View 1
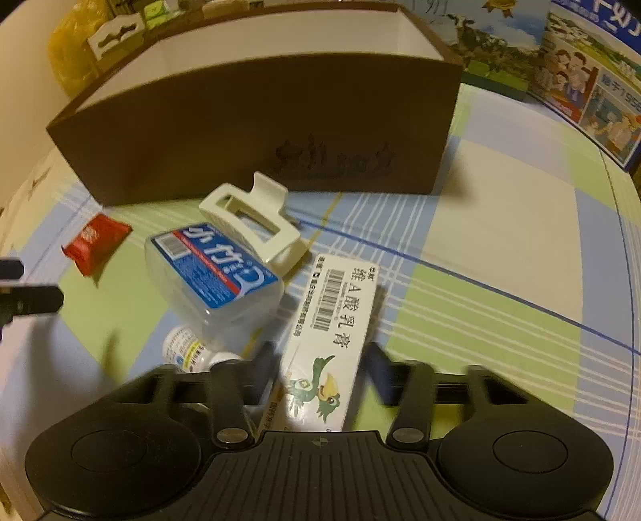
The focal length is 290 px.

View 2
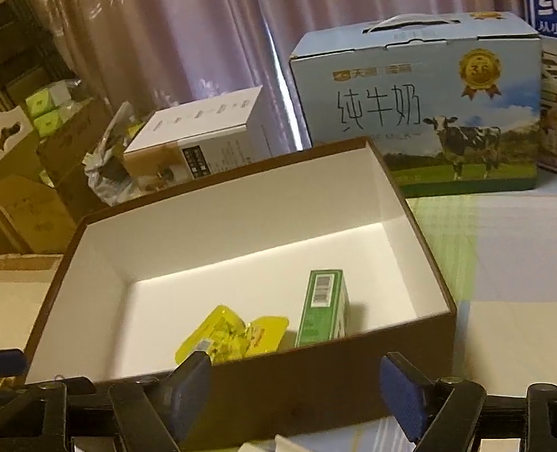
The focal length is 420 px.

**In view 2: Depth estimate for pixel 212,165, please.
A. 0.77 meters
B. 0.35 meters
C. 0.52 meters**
C

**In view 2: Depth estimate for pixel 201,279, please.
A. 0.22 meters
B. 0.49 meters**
B

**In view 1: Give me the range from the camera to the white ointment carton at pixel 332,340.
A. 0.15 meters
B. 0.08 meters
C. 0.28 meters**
A

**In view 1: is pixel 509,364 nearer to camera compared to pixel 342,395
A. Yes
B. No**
B

